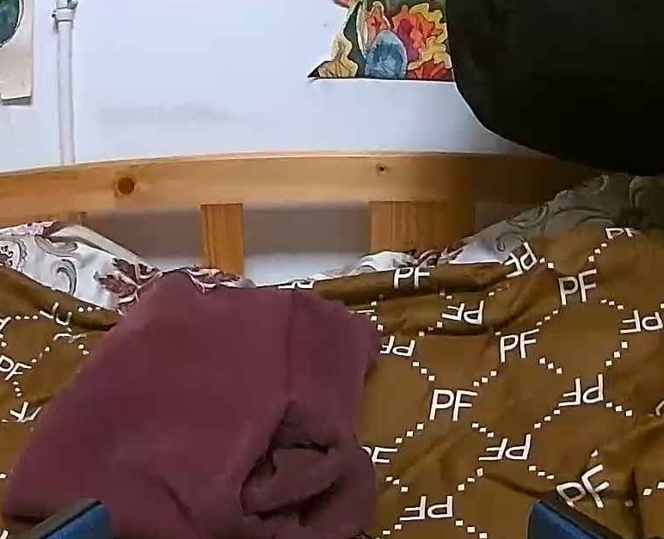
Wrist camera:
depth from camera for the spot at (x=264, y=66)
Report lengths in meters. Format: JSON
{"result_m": 0.740}
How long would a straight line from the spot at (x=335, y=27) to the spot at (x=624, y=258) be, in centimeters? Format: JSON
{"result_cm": 44.2}
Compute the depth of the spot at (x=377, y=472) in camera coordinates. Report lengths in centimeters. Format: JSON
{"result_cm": 41.1}
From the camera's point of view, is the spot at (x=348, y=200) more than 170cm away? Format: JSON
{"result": false}
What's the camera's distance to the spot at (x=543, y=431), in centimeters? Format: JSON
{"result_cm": 40.3}
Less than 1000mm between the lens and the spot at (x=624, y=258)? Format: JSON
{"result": true}
